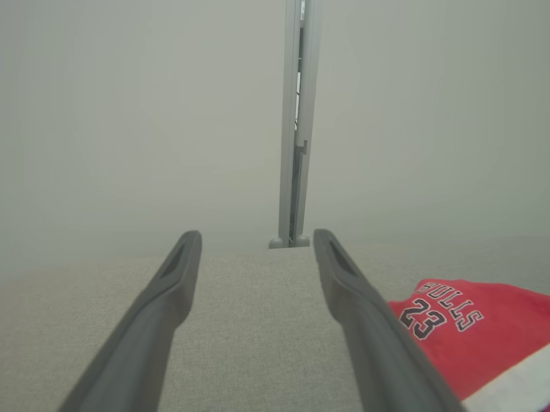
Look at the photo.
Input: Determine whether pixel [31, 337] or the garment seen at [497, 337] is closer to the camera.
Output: The garment seen at [497, 337]
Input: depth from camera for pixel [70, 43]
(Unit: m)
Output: 0.537 metres
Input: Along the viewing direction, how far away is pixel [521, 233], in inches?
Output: 34.1 inches
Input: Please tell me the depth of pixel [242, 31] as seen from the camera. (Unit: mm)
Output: 587 millimetres
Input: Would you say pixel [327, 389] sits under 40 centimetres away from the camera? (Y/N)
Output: Y
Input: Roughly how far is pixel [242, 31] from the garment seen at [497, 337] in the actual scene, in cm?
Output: 64.1 centimetres
